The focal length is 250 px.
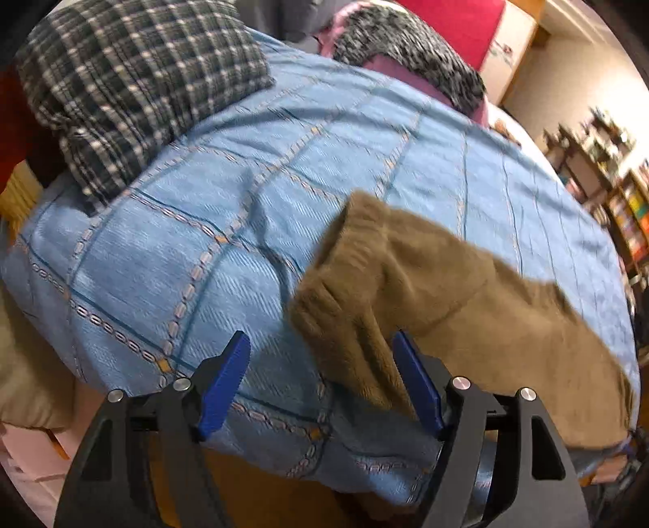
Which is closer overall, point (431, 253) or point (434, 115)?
point (431, 253)

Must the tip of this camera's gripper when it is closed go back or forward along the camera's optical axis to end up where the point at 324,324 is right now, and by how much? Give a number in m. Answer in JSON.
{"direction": "forward", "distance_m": 0.043}

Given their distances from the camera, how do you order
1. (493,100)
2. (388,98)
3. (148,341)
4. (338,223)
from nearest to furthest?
1. (148,341)
2. (338,223)
3. (388,98)
4. (493,100)

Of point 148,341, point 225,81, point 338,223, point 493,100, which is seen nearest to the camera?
point 148,341

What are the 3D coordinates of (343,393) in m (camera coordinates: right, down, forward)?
(0.017, 0.097, 0.177)

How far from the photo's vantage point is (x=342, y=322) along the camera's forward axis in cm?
17.3

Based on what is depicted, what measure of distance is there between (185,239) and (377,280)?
171mm

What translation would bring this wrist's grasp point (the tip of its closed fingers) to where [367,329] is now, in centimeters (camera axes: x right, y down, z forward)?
(3.3, 0.9, 4.2)

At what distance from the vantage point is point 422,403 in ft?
0.249

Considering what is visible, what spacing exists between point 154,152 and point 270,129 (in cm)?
17.8

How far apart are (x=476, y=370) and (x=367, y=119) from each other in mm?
434

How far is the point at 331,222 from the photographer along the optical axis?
269mm

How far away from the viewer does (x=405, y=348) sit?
0.099m

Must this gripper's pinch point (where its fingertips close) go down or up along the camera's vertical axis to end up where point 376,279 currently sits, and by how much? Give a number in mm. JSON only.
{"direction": "up", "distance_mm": 26}

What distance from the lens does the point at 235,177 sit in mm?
277

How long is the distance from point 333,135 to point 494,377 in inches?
15.84

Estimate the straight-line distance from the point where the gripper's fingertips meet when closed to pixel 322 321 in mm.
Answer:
44

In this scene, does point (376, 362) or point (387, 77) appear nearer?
point (376, 362)

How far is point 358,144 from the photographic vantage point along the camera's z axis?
1.199 ft

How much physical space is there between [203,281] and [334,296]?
0.104 meters

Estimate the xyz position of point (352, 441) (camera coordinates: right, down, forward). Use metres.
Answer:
(0.025, 0.140, 0.166)

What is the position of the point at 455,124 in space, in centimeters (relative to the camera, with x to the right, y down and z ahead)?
(35.5, -38.2, 51.2)

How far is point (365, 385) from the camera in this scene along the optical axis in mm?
163

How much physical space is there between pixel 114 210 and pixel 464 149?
673 millimetres

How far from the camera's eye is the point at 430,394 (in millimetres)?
71

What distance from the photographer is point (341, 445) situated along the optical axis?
164 millimetres

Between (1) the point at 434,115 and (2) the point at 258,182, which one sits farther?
(1) the point at 434,115
